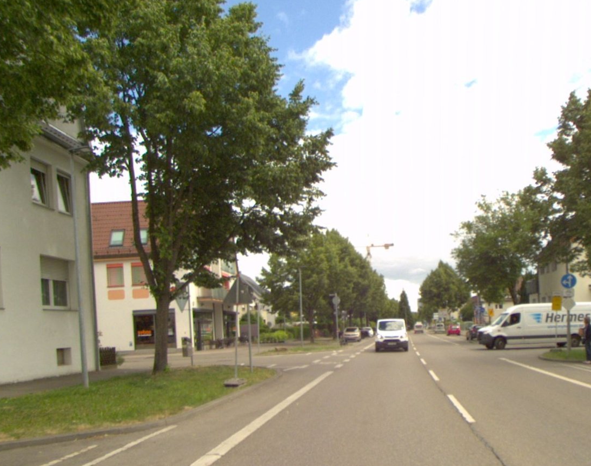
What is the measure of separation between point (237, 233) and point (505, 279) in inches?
1269

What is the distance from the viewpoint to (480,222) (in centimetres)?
4220

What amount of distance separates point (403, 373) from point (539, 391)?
5731mm

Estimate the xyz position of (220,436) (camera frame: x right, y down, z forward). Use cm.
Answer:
(-117, 322, 754)

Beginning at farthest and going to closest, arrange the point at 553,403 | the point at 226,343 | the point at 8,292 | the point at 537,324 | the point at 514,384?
the point at 226,343 > the point at 537,324 > the point at 8,292 > the point at 514,384 > the point at 553,403

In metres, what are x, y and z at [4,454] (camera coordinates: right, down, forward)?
(-3.89, 3.00, 6.68)

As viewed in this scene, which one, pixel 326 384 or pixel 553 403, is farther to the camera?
pixel 326 384

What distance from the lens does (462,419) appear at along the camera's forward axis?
7.87 m

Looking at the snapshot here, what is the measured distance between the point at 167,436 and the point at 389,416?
3857 mm

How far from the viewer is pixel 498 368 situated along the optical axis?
16.2 m

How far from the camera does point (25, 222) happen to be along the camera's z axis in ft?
52.0

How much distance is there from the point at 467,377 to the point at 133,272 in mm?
27362

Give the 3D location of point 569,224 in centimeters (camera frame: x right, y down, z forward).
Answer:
(1175, -41, 2027)

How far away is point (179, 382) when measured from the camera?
47.3 ft

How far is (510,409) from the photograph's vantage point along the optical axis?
8.57m

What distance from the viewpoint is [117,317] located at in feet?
116

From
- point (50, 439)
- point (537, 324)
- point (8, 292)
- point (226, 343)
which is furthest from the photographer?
point (226, 343)

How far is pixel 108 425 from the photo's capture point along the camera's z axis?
8.38 meters

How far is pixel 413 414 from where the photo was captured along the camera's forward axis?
850 cm

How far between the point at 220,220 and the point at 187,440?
10.9 meters

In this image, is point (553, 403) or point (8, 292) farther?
point (8, 292)

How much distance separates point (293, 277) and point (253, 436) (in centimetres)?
3811

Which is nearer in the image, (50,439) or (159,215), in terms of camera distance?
(50,439)
